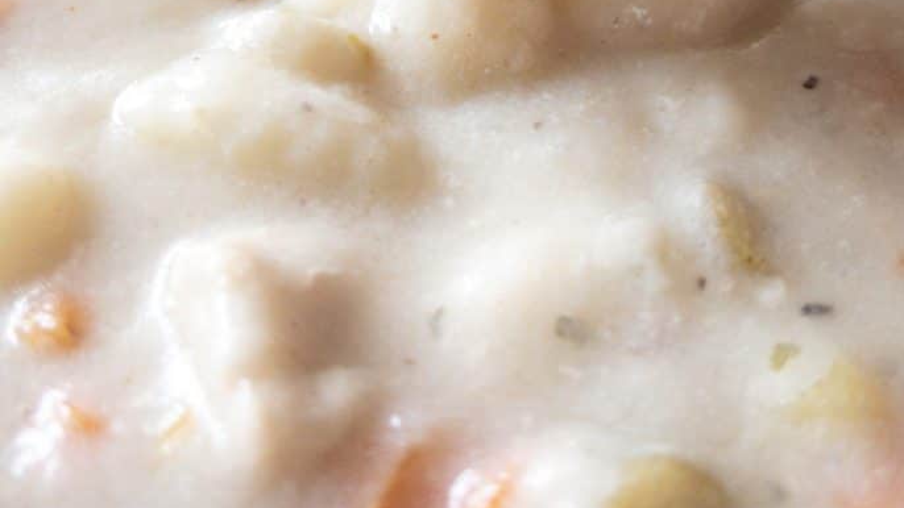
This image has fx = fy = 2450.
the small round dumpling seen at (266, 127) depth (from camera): 10.0in
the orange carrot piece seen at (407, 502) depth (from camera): 8.9in
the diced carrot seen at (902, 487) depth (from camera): 9.0in
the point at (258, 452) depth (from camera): 8.9in
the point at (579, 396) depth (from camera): 9.2in
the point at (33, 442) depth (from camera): 9.0in
